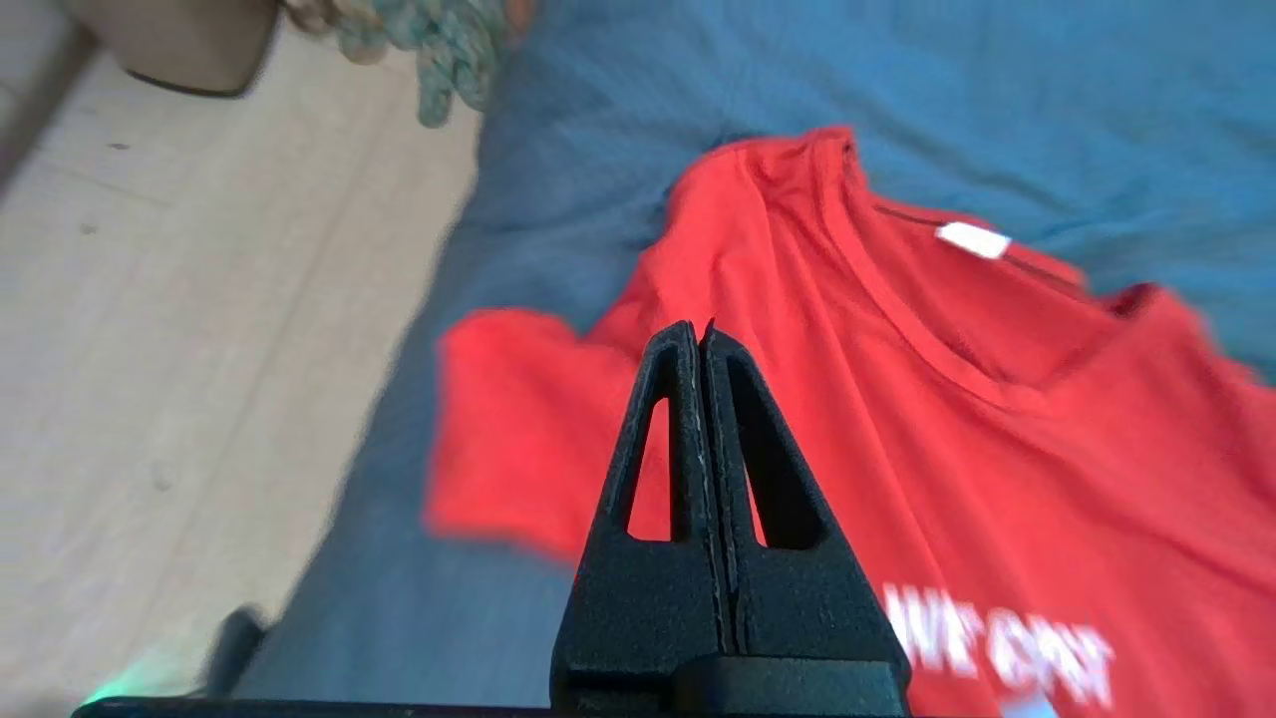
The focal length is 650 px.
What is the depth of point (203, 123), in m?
0.939
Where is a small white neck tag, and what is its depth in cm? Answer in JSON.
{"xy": [974, 241], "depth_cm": 32.0}
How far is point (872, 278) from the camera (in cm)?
30.9
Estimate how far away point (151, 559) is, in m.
0.789
